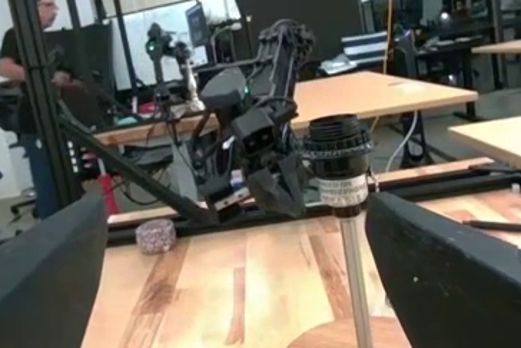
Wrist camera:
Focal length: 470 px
Could you estimate how far the black socket seen at (339, 143) is from the camera?
Answer: ~11.8 inches.
To center the gripper on the black socket seen at (339, 143), go left or right?
Answer: Right.
